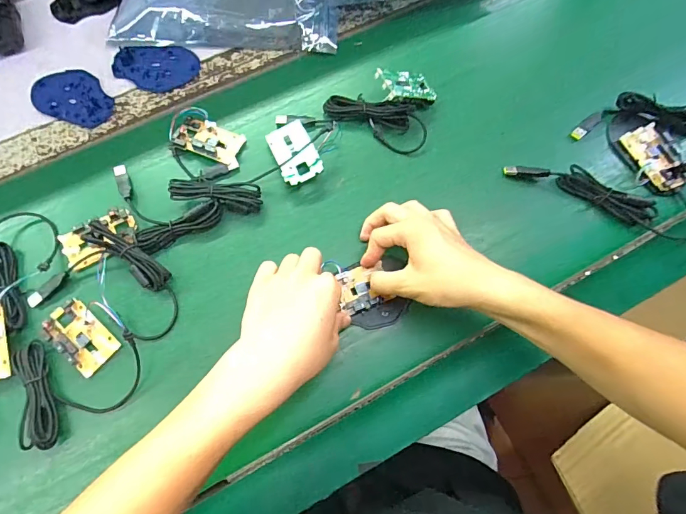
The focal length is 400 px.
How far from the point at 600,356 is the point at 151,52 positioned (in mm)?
600

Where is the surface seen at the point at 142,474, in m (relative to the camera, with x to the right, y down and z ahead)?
(-0.131, 0.142, 0.252)

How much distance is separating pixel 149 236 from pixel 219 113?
0.593 feet

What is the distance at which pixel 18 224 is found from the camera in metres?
0.423

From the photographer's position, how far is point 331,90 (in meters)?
0.519

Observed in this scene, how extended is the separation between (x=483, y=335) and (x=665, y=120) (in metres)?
0.402

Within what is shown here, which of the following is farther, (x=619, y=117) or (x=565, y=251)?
(x=619, y=117)

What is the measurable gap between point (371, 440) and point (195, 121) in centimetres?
41.1

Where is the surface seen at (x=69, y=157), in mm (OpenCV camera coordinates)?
(-328, -119, 457)

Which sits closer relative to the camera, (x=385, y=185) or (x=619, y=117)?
(x=385, y=185)

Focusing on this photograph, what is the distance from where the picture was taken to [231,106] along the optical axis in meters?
0.497

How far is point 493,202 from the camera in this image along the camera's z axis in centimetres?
48.5

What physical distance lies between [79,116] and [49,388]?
322 mm

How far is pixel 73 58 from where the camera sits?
50.9cm

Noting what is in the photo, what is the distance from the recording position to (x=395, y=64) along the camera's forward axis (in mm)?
540

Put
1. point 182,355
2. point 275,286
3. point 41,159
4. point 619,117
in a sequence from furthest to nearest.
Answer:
point 619,117 → point 41,159 → point 182,355 → point 275,286

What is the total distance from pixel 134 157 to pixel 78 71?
16.5 cm

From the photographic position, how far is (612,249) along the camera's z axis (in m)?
0.484

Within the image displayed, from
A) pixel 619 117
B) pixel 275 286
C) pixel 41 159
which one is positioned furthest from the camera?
pixel 619 117

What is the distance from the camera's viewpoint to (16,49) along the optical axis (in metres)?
0.509

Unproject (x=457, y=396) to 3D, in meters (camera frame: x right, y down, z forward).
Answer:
(0.112, 0.140, 0.413)

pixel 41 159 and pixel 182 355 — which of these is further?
pixel 41 159

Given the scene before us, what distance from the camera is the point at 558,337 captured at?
337 millimetres
